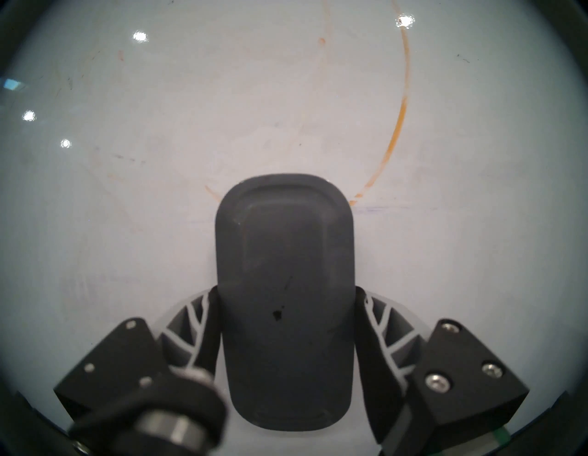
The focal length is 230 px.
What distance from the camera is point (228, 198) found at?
9.3 centimetres

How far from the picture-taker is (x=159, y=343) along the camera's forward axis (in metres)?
0.065

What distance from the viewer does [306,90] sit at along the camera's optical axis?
0.108m

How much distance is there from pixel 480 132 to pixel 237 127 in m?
0.135

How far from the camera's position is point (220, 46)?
10.4 centimetres

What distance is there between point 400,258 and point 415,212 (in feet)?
0.084

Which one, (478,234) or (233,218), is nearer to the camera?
(233,218)

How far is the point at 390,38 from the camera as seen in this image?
0.104m

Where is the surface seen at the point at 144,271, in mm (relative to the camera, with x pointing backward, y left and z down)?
(-118, 84, 25)

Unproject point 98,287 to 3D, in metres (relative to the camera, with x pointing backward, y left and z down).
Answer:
(-0.119, 0.119, 0.038)

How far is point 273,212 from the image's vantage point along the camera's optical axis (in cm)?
9.0

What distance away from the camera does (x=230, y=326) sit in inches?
3.75

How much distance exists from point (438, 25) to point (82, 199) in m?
0.235

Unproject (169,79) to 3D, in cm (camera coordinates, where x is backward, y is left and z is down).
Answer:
(-10.6, 6.6, -7.9)

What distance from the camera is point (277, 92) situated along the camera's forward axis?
4.24 inches

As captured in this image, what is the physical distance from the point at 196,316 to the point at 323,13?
0.160m

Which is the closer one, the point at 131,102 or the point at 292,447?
the point at 131,102

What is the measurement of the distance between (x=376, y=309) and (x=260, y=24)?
0.496ft

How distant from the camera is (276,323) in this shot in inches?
3.65

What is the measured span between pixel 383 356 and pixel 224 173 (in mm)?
104
